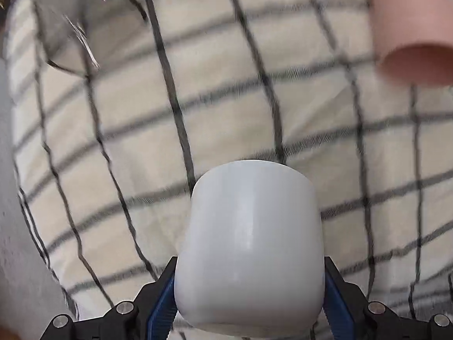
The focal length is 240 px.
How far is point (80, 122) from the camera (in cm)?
13.9
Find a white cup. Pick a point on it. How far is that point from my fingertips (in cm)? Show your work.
Where the fingertips would meet: at (250, 263), depth: about 13.1 cm
White cup: at (249, 272), depth: about 8.0 cm
Forward = object depth - fingertip depth = 8.0 - 13.1 = -5.1 cm
Right of the fingertips: about 0.0 cm
Down from the fingertips: about -1.0 cm
Straight-line distance = sqrt(forward^2 + right^2 + down^2) = sqrt((-5.1)^2 + 0.0^2 + (-1.0)^2) = 5.2 cm
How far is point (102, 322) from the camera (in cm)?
6.1
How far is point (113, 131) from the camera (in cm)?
14.2
